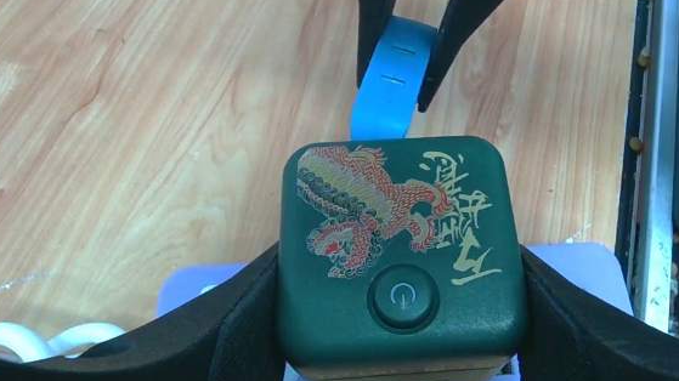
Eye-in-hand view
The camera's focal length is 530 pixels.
Which way does the dark green cube plug at (402, 319) slide in the picture if it's pulled away from the purple power strip at (584, 262), right or left?
1: right 2: left
2
Moving from the dark green cube plug at (402, 319) to the purple power strip at (584, 262), does the horizontal pixel coordinate increase?
1: no 2: yes
2
With view-space z negative in front of the camera, would the dark green cube plug at (402, 319) or the purple power strip at (584, 262) have a z of greater magnitude? Choose the dark green cube plug at (402, 319) or the purple power strip at (584, 262).
1: the purple power strip 2: the dark green cube plug
1
